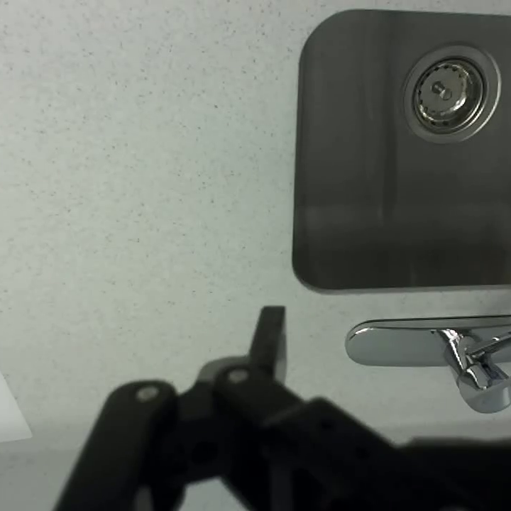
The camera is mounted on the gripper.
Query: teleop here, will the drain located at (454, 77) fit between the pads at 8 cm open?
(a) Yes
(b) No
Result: (b) No
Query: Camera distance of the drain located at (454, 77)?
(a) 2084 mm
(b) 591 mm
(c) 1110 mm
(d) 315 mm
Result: (b) 591 mm
